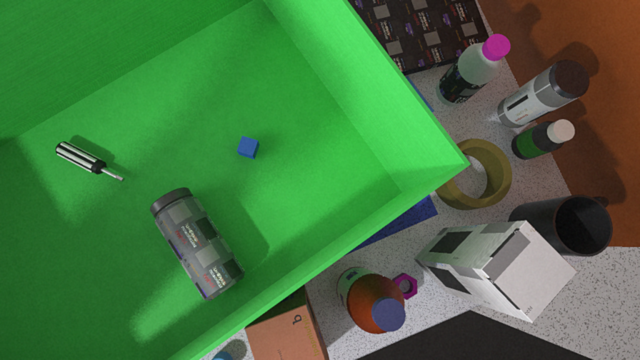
From where the picture was taken, the cube near 248,147 is about 0.54 m away.
From where the picture was taken, the mug near 572,223 is about 0.54 m away.
From where the picture was taken, pixel 50,90 is about 0.51 m away.
From where the picture was taken, the nut near 412,283 is about 0.53 m away.
From where the picture was taken, pixel 301,88 is about 0.58 m away.
From where the picture was taken, pixel 126,264 is about 0.53 m away.
